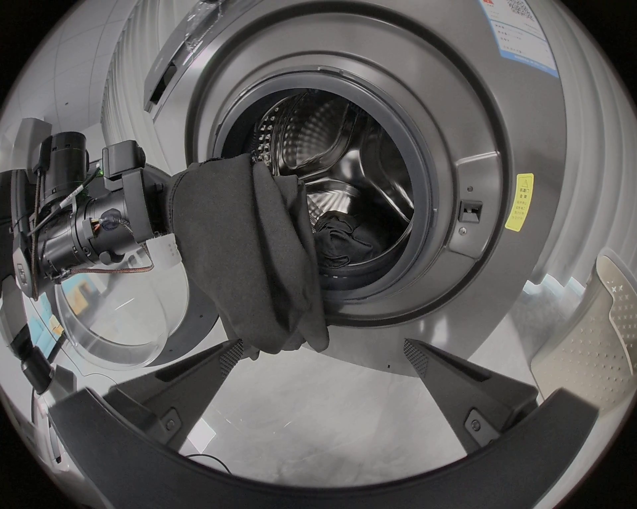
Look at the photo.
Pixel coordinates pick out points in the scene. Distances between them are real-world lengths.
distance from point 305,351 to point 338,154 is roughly 601 millimeters
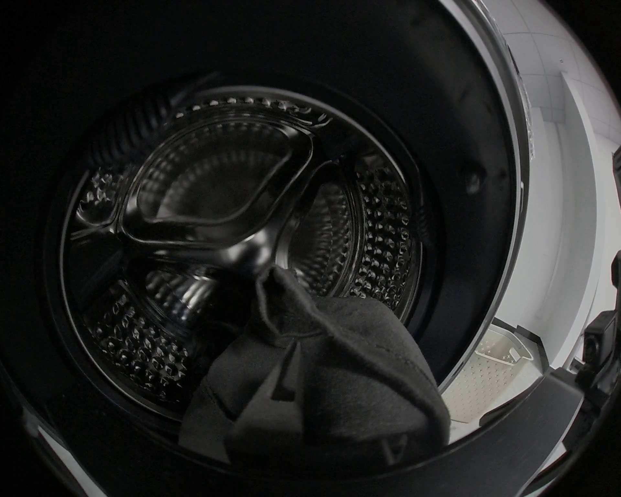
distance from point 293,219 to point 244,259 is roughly 112 millimeters
